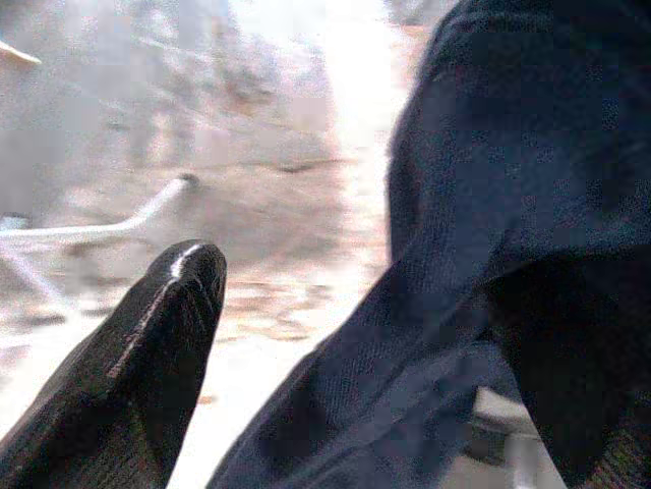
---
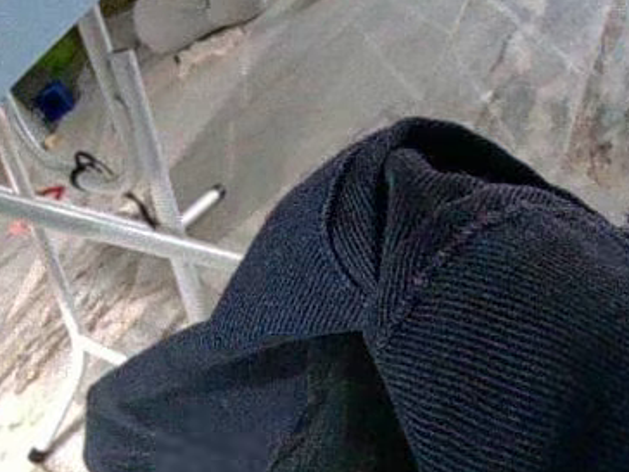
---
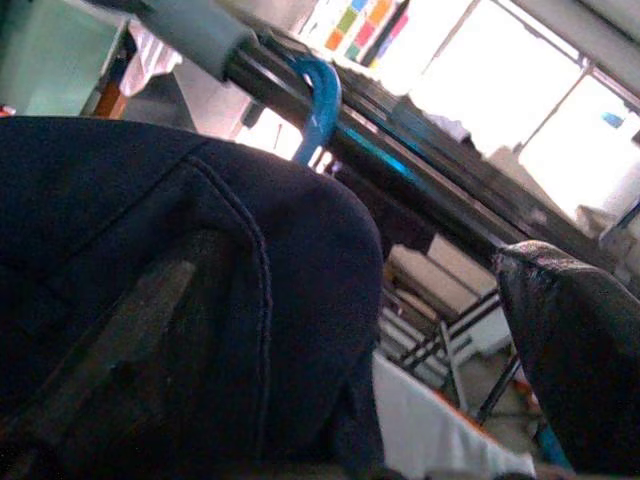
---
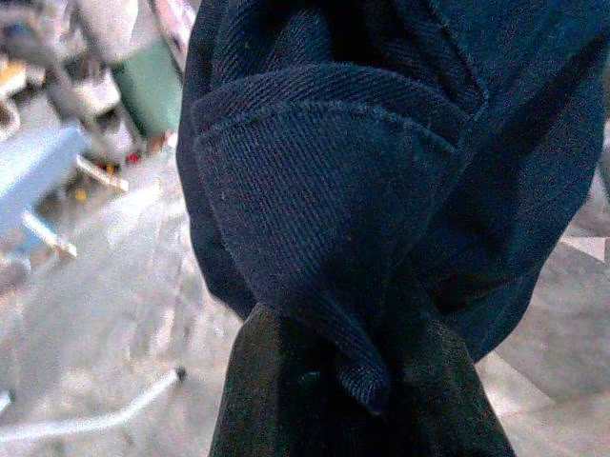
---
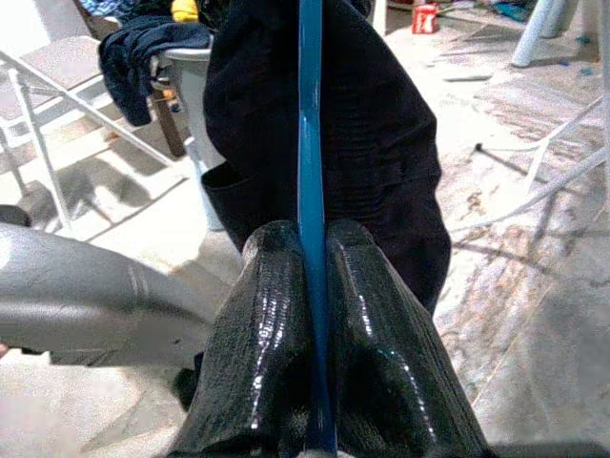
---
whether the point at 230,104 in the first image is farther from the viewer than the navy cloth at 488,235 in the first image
yes
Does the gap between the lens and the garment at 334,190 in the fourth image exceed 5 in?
no
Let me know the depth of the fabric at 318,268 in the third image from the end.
4.0 in
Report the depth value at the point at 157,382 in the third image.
2.5 in
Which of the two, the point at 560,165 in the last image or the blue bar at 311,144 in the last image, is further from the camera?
the point at 560,165 in the last image
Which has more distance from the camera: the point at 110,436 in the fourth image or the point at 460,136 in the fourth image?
the point at 110,436 in the fourth image
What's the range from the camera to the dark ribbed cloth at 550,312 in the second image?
2.2 in
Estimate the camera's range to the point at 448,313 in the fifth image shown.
36.7 in
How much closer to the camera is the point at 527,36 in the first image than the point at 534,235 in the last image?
40.0 in
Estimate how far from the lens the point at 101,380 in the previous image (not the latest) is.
44.2 in
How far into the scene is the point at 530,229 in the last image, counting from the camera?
43.3 in
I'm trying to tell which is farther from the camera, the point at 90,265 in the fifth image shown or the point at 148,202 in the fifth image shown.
the point at 148,202 in the fifth image shown
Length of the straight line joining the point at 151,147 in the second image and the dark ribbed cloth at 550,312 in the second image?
30.0 in
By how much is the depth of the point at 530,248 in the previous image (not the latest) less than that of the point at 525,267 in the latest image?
35.8 in
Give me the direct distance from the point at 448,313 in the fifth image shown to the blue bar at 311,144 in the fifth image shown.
36.5 in
